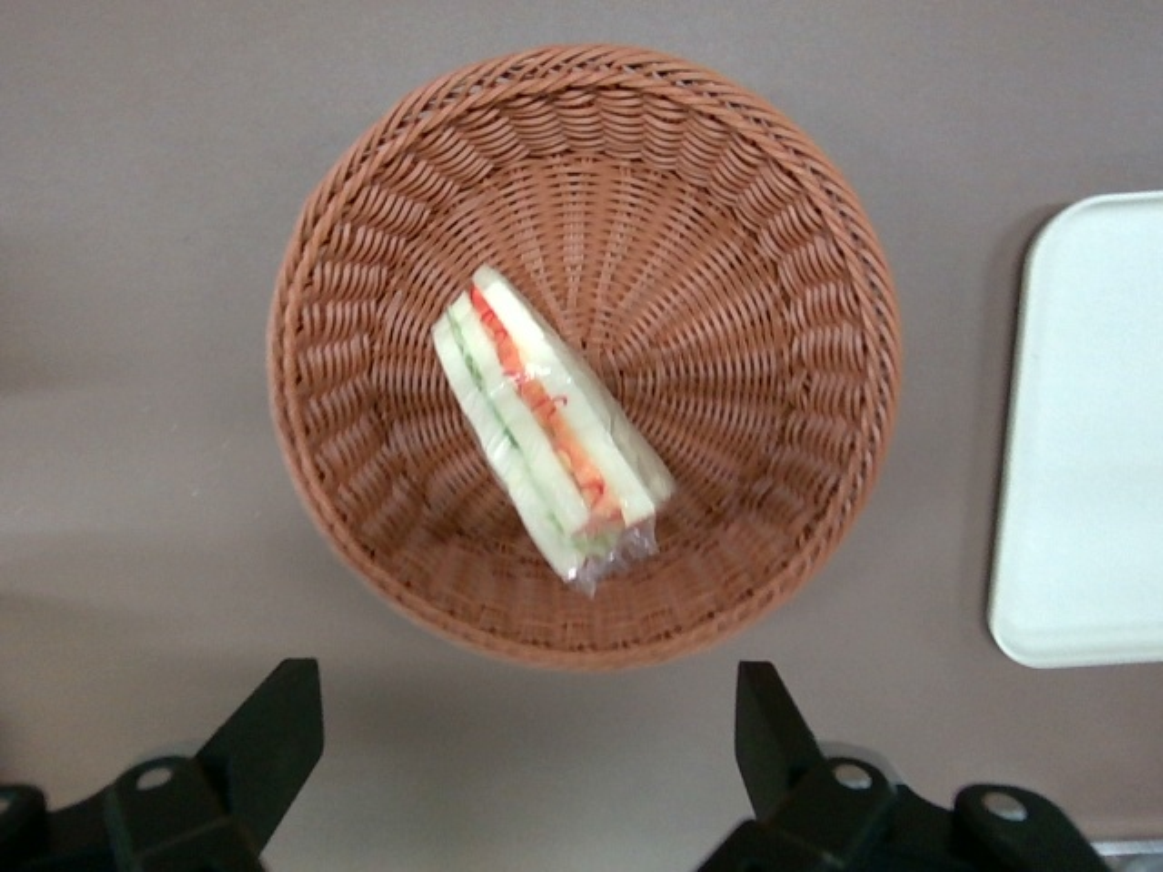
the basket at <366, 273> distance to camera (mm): 340
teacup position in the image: not visible
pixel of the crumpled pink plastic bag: not in view
